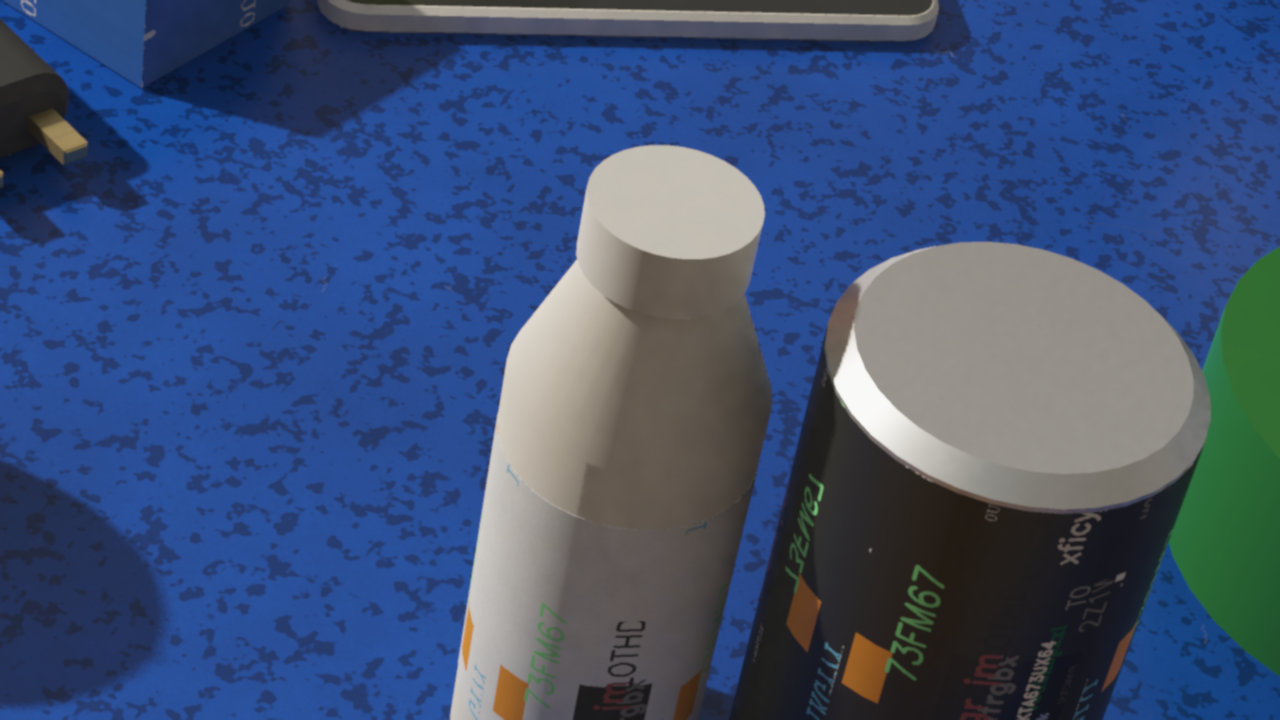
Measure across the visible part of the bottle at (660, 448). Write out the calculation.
Actual size ≈ 4.6 cm
Endpoints: (497, 422), (758, 464)
Size in the image = √((758 − 497)² + (464 − 422)²) = 264 px
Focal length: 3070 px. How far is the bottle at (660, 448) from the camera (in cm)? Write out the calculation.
Distance from the camera = focal length × actual size / size in the image = 3070 × 4.6 / 264 = 53.5 cm
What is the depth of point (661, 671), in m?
0.557
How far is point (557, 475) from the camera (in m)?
0.526
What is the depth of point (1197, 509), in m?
0.649
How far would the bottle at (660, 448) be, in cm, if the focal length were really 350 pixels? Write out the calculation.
Distance from the camera = focal length × actual size / size in the image = 350 × 4.6 / 264 = 6.1 cm
